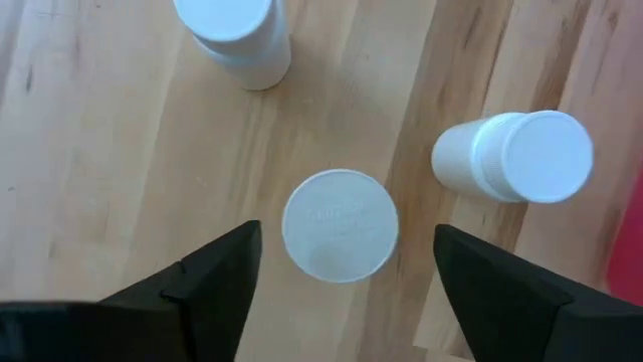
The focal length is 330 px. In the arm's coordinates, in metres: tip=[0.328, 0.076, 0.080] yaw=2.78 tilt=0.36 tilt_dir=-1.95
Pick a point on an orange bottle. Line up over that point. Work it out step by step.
Orange bottle: pixel (340, 225)
Spot straight below the gripper: (350, 234)
Error right in the image ≈ -0.003 m
Error up in the image ≈ 0.003 m
Image right, in the arm's axes = (cos(yaw), sin(yaw)) = (cos(2.78), sin(2.78)) = (-0.935, 0.354)
Image up, in the arm's axes = (-sin(yaw), cos(yaw)) = (-0.354, -0.935)
Move = error right × image right + error up × image up = -0.003 × (-0.935, 0.354) + 0.003 × (-0.354, -0.935) = (0.002, -0.004) m
Target = tip + move = (0.328, 0.076) + (0.002, -0.004) = (0.330, 0.072) m
Distance to move = √(0.002² + (-0.004)²) = 0.004 m
Lined up before the move (within 0.02 m)? 0.004 < 0.02, so yes
